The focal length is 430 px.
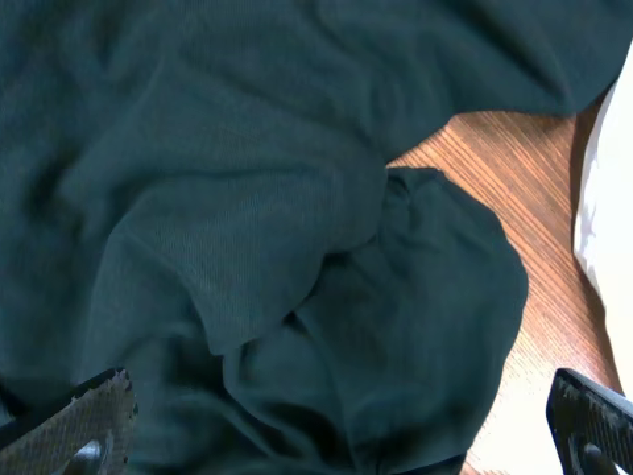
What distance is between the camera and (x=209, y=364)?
7.34 inches

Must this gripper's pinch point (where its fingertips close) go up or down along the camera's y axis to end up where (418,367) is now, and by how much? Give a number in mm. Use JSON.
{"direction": "down", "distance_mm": 28}

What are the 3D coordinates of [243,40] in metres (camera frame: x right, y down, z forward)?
(-0.027, -0.073, 0.160)

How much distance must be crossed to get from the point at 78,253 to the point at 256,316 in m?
0.079

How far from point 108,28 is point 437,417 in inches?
8.60

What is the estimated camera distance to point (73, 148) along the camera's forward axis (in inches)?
6.67

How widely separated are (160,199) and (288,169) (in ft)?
0.168

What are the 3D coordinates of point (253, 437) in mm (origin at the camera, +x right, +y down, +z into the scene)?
(-28, 90, 195)

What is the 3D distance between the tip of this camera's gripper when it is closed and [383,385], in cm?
11.0

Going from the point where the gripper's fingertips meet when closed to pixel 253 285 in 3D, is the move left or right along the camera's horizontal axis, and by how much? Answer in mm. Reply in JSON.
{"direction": "left", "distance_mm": 28}

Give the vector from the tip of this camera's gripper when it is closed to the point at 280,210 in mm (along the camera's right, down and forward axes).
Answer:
(-19, -44, 64)

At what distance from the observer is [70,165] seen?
0.171 meters

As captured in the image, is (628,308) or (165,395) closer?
(165,395)

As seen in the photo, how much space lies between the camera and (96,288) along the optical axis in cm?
17.4

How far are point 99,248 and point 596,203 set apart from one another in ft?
0.804

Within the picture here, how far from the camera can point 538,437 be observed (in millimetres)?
241

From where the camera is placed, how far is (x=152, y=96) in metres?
0.159

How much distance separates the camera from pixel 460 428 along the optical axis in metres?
0.208

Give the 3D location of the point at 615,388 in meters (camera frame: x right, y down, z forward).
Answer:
(0.181, 0.091, 0.245)

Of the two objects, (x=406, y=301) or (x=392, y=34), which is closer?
(x=392, y=34)

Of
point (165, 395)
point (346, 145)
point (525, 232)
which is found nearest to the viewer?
point (346, 145)

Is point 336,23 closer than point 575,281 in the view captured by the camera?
Yes

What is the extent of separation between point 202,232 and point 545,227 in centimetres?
18.2

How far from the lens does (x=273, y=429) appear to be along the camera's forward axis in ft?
0.649

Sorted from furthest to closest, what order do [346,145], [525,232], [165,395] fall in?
[525,232], [165,395], [346,145]

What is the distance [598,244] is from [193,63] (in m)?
0.222

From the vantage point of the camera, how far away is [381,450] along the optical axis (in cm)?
20.1
